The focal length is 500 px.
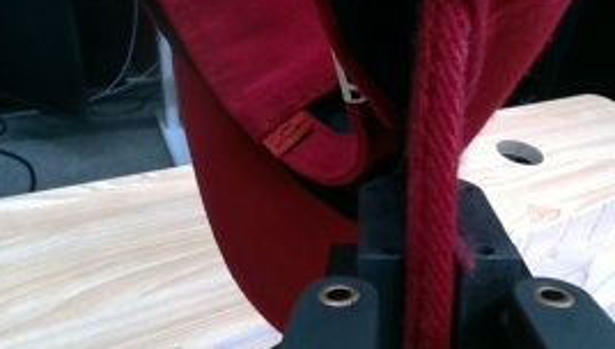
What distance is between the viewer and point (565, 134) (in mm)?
537

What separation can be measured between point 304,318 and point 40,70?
1.55 meters

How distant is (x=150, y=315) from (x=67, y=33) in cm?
122.5

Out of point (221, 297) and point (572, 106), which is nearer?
point (221, 297)

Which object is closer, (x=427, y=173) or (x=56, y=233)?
(x=427, y=173)

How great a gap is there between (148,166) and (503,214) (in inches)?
51.68

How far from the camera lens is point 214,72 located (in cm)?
13.5

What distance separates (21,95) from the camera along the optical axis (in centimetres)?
149.6

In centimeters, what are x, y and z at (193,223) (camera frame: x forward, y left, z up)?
(36.6, 8.0, -3.6)

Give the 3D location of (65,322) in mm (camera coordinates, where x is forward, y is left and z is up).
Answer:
(289, 133, -83)

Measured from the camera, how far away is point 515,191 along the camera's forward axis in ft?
1.42

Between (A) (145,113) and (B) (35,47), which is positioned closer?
(B) (35,47)

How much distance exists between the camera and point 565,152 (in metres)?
0.50

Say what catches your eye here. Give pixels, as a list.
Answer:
- strap (324, 132)

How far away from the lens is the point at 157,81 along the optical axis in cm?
186.8

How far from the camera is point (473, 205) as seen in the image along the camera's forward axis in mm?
92

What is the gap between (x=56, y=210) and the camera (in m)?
0.37

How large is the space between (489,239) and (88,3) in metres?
1.81
